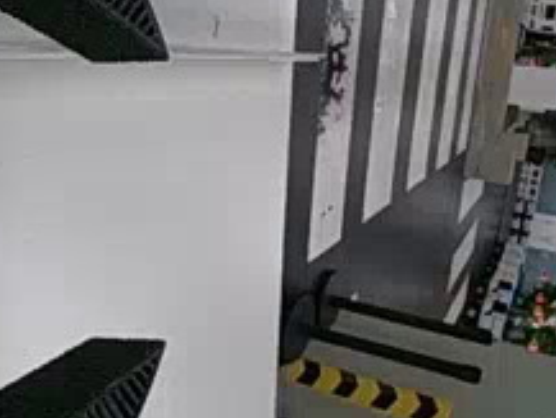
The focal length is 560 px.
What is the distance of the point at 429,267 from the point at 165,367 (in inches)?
207.60

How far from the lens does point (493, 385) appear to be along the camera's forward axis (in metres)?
2.569

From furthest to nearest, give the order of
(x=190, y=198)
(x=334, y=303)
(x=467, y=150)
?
(x=467, y=150)
(x=334, y=303)
(x=190, y=198)

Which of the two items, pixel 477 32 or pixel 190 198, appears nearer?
pixel 190 198

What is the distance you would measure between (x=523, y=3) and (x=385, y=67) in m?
5.168

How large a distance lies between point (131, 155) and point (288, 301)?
86.70 inches

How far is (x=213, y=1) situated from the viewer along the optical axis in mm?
468

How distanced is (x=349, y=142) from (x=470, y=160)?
3979mm

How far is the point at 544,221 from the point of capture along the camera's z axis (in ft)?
43.825

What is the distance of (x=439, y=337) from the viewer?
3.039 m

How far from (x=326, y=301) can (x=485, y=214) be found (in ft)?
24.030

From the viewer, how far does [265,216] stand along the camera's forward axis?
60.8cm

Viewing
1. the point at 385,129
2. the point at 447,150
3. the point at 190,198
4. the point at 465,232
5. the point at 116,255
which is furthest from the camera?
the point at 465,232

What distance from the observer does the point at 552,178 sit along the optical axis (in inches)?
518.07

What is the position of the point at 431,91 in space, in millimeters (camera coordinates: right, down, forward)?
(1188, -914, 4165)

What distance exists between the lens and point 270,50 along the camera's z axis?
539 millimetres

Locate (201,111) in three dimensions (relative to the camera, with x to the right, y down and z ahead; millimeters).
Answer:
(-62, -81, 475)

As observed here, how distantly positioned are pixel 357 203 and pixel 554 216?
39.388 feet

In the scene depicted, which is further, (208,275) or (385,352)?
(385,352)

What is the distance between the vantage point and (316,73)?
235.3 centimetres

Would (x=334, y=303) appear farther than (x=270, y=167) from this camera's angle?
Yes

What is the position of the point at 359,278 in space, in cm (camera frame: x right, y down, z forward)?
(52.3, 43.7, 348.8)

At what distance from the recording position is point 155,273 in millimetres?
464
